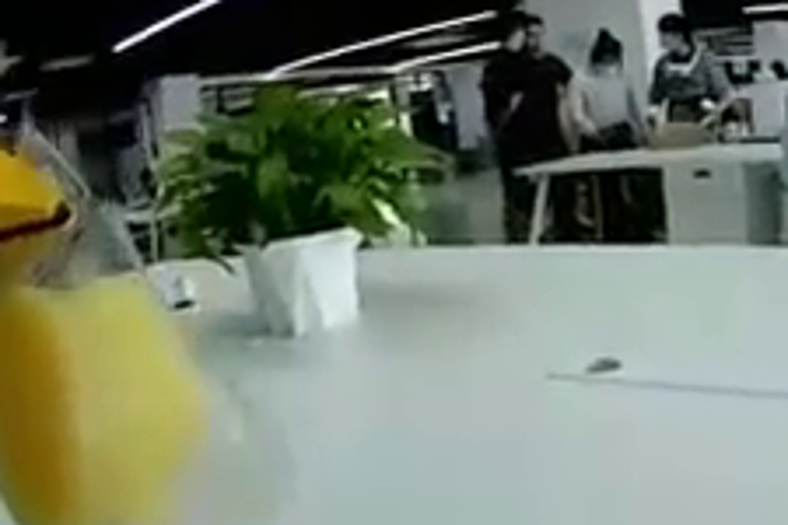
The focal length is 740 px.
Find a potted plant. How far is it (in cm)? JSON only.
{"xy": [285, 180], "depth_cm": 84.3}
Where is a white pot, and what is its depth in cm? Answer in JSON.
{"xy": [299, 278], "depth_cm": 90.8}
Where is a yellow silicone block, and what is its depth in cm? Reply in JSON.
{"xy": [89, 400], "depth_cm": 17.3}
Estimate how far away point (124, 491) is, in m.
0.179
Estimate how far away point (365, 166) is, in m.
0.883
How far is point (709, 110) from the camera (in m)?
4.118
